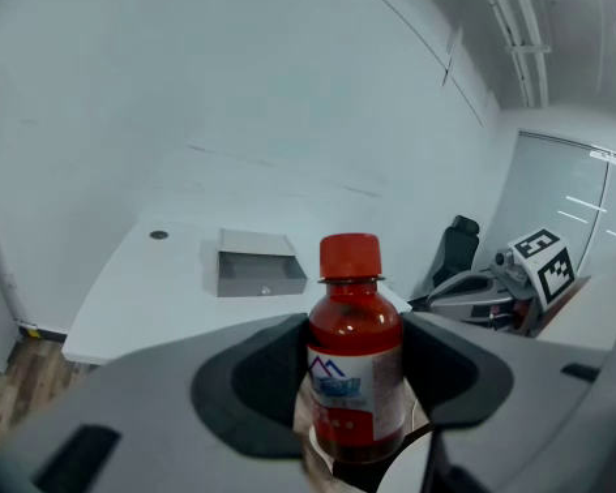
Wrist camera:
1. For my depth test, please say which of the spot at (479,320) and the spot at (272,52) is the farther object.
the spot at (272,52)
2. Need depth of the spot at (482,104) from the camera.
108.5cm
3. Along the viewing direction, how far away is the spot at (353,253)?
8.9cm
4. What distance is the spot at (189,159) from the camera at?
62.1cm
5. Give me the range from the camera to the spot at (219,153).
65.6cm
6. What distance separates the spot at (454,124) from the camera?
106.5cm
